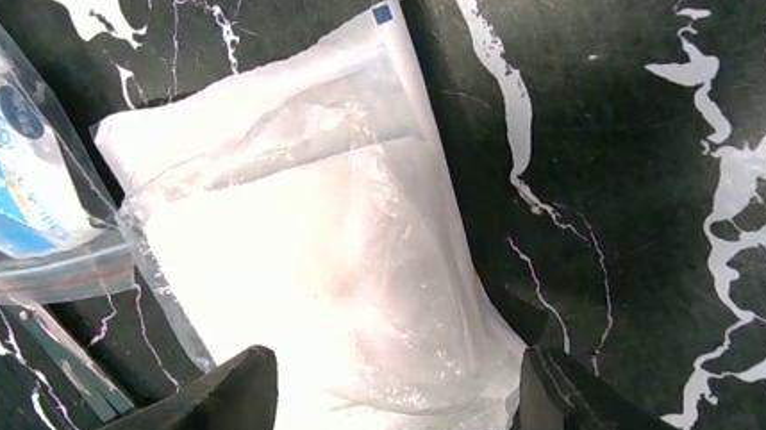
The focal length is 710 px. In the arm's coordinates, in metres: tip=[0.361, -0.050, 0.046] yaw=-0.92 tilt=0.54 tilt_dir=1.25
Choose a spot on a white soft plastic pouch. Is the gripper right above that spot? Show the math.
White soft plastic pouch: pixel (318, 272)
Where the gripper would land: (425, 315)
Gap right in the image ≈ -0.027 m
Gap up in the image ≈ 0.008 m
Image right, in the arm's axes = (cos(yaw), sin(yaw)) = (cos(-0.92), sin(-0.92)) = (0.606, -0.796)
Image up, in the arm's axes = (-sin(yaw), cos(yaw)) = (0.796, 0.606)
Move = gap right × image right + gap up × image up = -0.027 × (0.606, -0.796) + 0.008 × (0.796, 0.606) = (-0.010, 0.026) m
Goal = tip + move = (0.361, -0.050) + (-0.010, 0.026) = (0.351, -0.024) m
Distance to move = √((-0.010)² + 0.026²) = 0.028 m
Lined up (within 0.02 m)? 0.028 ≥ 0.02, so no
